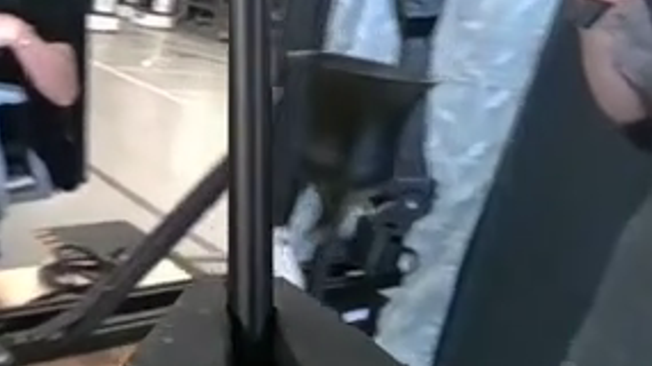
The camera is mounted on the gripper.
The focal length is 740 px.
### depth from camera for pixel x=559, y=353
Roughly is fine.
It's roughly 8 feet from the lens.

### Estimate the camera's range to pixel x=99, y=170. Roughly is fine.
That's 12 feet.

### Figure out whether pixel x=115, y=3 or pixel x=117, y=309 is nearer the camera.
The closer one is pixel x=117, y=309.

